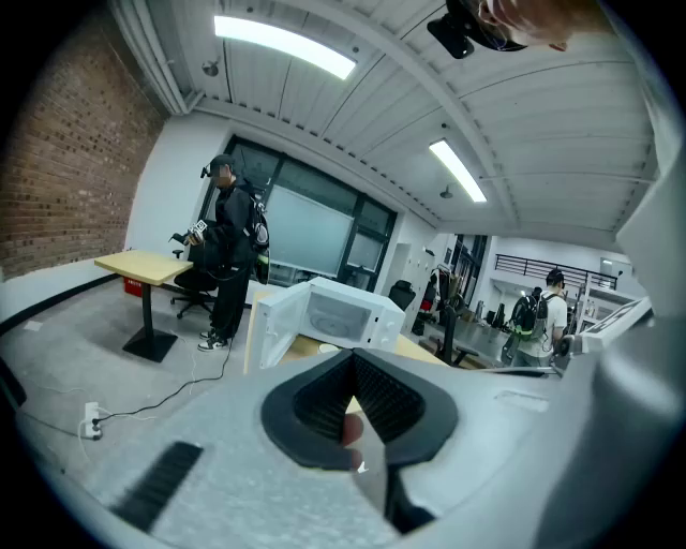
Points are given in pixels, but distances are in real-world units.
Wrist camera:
The point at column 224, row 272 lies at a distance from the point at column 427, row 257 of about 10.8 feet.
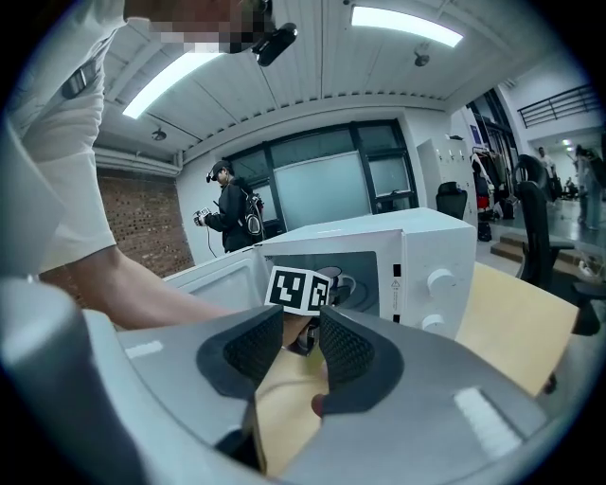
The point at column 388, row 296 lies at a distance from the point at column 375, row 146 of about 9.3 feet.
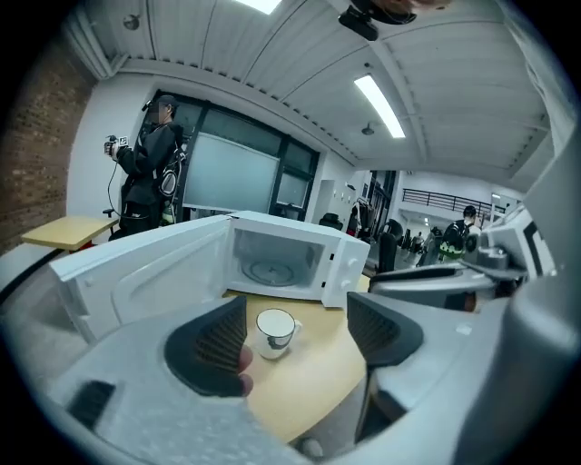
The point at column 355, row 159 lies at a distance from the point at column 316, row 281 of about 12.8 feet.
